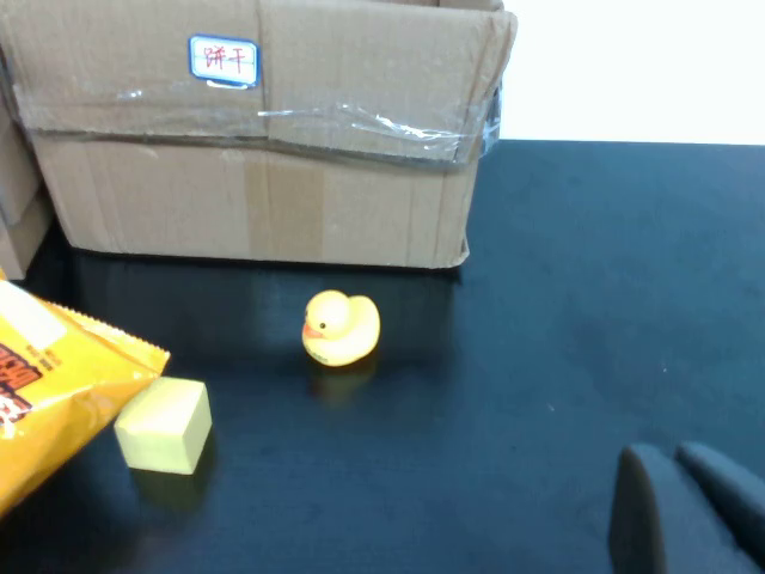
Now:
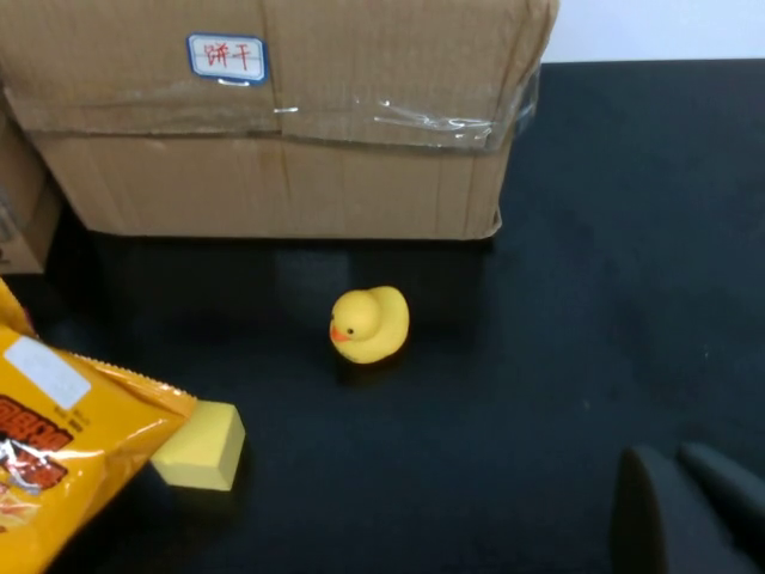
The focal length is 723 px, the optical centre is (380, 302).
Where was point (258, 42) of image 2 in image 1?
[253, 46]
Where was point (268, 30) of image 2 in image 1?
[262, 34]
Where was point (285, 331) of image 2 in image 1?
[258, 337]
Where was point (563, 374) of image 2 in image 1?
[528, 382]
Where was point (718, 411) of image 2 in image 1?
[679, 419]
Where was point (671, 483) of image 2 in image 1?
on the gripper
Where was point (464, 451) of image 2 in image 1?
[431, 445]
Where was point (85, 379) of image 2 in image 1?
[61, 325]
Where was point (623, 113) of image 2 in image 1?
[580, 178]
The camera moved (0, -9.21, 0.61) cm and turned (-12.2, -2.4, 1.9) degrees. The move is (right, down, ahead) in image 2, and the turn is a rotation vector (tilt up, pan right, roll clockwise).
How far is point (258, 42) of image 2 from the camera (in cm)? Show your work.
In image 1: (253, 46)
Lens distortion: small
With the camera's turn undone = (253, 46) rotated by (12.2, 2.4, -1.9) degrees = (260, -137)
Shift in y = -137 - 42 = -179 px
Pixels from centre = -137 - 302 = -439 px
Depth = (focal length * move down - pixels from centre * move ahead) / shift = (723 * (-9.21) - (-439) * 0.61) / (-179) = (-6658.83 - (-267.79)) / (-179) = -6391.04 / (-179) = 35.7 cm
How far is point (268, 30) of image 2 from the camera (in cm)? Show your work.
In image 1: (262, 34)
Lens distortion: small
With the camera's turn undone = (262, 34) rotated by (12.2, 2.4, -1.9) degrees = (269, -152)
Shift in y = -152 - 30 = -182 px
Pixels from centre = -152 - 302 = -454 px
Depth = (focal length * move down - pixels from centre * move ahead) / shift = (723 * (-9.21) - (-454) * 0.61) / (-182) = (-6658.83 - (-276.94)) / (-182) = -6381.89 / (-182) = 35.1 cm
